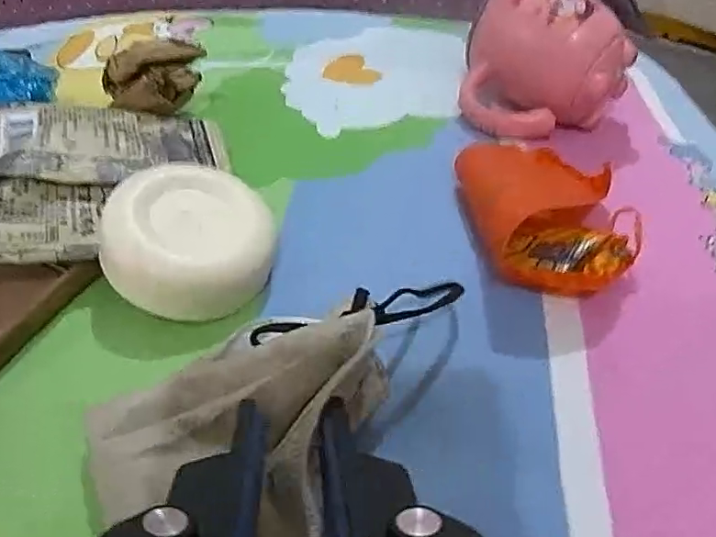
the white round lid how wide Something like 0.058 m.
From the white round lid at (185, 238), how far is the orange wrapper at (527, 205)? That's roughly 0.113 m.
